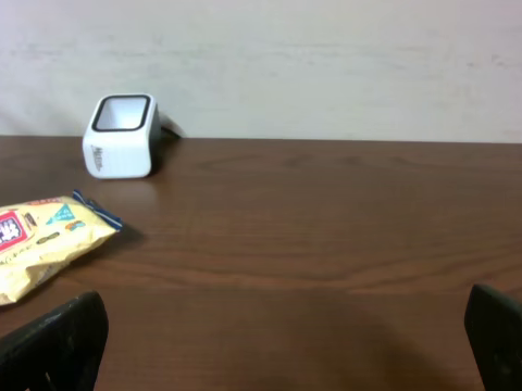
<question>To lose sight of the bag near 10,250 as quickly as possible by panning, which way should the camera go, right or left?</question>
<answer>Right.</answer>
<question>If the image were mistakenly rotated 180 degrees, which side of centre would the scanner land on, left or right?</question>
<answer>Right.</answer>
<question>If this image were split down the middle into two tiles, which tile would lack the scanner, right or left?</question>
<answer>Right.</answer>
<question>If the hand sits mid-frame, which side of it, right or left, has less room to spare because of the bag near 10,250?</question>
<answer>Left.</answer>
